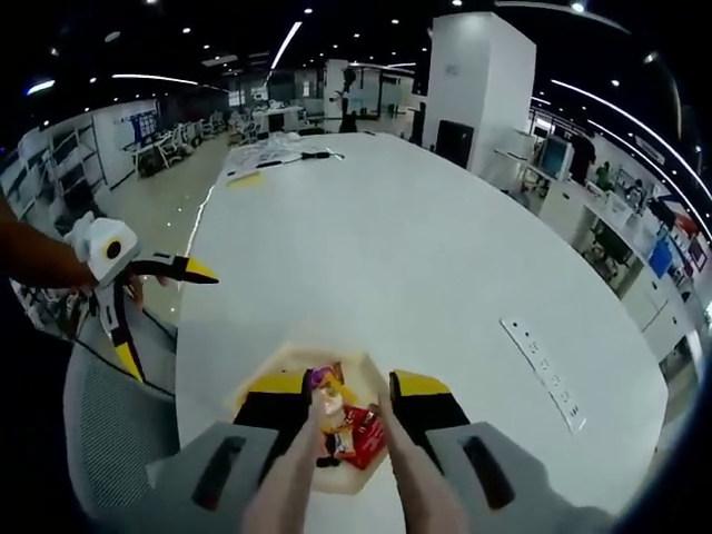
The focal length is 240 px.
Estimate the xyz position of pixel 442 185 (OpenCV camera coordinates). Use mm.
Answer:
(349, -332, 835)

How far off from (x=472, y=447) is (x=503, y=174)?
10.686ft

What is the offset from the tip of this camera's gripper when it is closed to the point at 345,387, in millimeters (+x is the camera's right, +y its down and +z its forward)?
(-21, 93, 142)

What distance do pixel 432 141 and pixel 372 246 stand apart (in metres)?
2.98

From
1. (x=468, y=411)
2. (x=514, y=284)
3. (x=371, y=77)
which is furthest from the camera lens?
(x=371, y=77)

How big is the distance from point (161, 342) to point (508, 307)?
0.66m

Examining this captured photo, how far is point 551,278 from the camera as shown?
0.46 meters

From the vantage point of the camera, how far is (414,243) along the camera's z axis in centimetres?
53.5

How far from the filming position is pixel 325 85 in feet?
14.71

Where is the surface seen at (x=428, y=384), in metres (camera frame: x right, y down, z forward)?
(0.031, 0.047, 0.085)

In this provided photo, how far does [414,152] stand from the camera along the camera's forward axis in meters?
1.20

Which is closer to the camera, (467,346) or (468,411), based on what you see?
(468,411)

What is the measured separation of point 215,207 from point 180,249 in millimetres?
1671

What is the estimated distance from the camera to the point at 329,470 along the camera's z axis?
0.20 metres

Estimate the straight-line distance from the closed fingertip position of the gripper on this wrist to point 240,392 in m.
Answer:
0.22

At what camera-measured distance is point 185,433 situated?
0.667ft

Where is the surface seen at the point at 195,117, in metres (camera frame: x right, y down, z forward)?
(-4.245, -4.105, 4.246)

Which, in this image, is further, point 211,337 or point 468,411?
point 211,337

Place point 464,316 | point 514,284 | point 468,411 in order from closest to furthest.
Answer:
point 468,411 → point 464,316 → point 514,284

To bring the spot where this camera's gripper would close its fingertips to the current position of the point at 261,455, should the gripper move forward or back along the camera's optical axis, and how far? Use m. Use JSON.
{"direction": "back", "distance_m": 0.083}

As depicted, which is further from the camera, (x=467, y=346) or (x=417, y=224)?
(x=417, y=224)

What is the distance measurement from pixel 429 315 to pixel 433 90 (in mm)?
3299

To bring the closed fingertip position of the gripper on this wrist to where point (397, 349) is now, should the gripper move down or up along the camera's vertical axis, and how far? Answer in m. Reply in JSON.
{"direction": "down", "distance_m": 0.065}

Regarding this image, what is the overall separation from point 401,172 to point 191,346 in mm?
918

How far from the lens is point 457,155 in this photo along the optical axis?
226.9 cm

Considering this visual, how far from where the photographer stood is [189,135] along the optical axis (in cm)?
427.4

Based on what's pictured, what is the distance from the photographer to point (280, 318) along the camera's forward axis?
368mm
